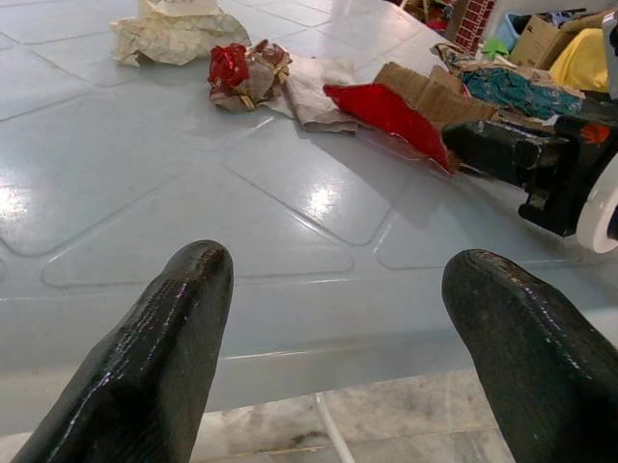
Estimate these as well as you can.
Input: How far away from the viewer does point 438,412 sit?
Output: Around 35.8 inches
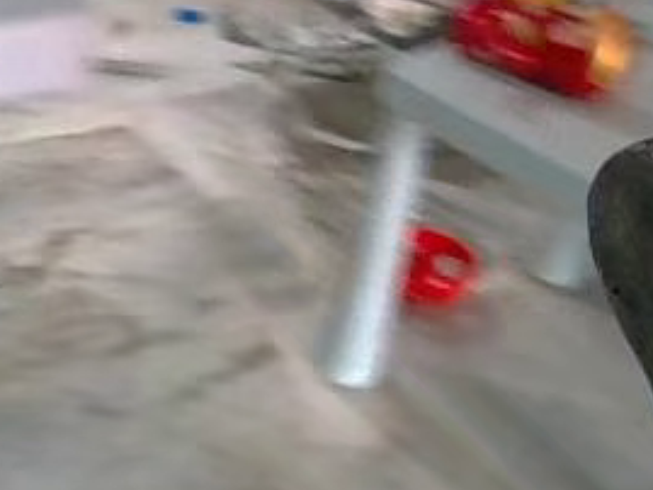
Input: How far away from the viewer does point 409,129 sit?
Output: Around 43.5 inches
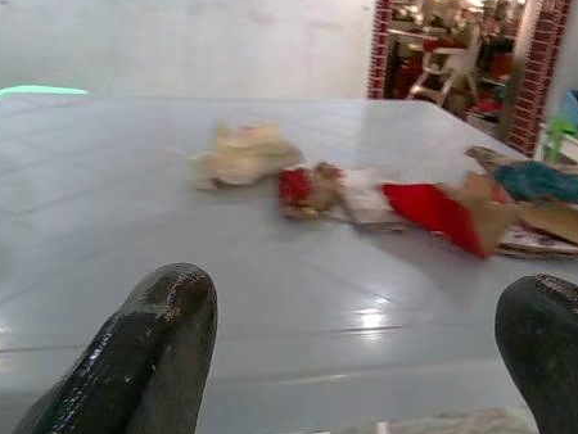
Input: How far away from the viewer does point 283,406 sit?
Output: Around 10.6 inches
